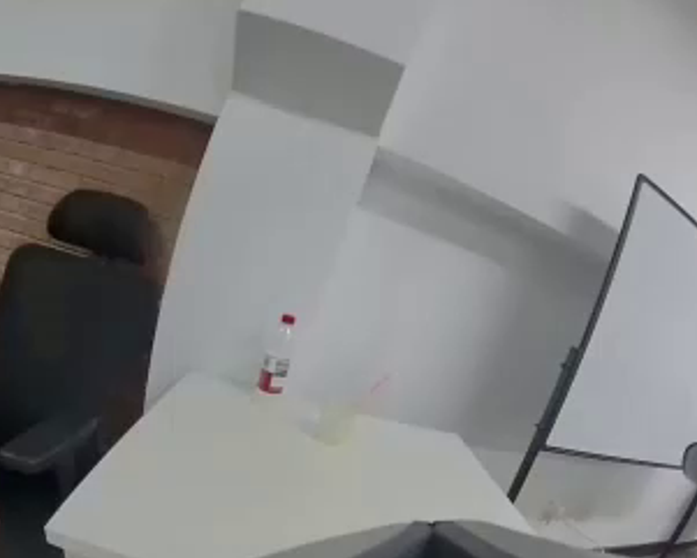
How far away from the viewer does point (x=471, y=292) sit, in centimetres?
106.5

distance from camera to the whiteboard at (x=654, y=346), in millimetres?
799

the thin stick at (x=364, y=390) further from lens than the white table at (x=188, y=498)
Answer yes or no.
yes

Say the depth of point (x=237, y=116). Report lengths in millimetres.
863

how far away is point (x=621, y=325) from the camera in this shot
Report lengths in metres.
0.789

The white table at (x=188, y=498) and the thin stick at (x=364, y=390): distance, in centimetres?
67.5

